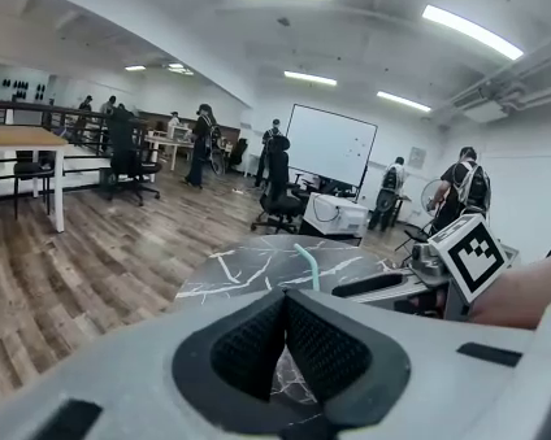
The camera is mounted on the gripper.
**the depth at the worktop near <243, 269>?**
Maybe 46.3 centimeters.

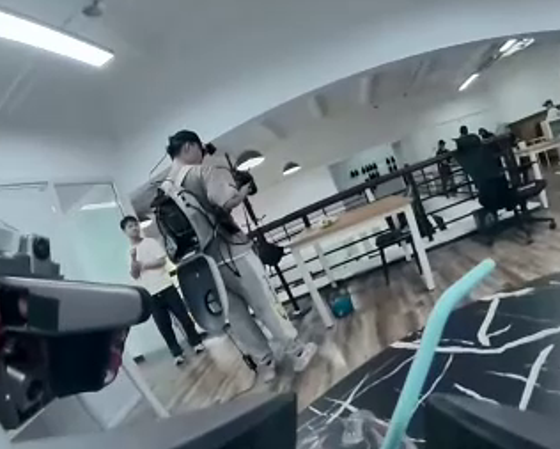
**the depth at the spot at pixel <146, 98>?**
Maybe 349.6 centimeters.

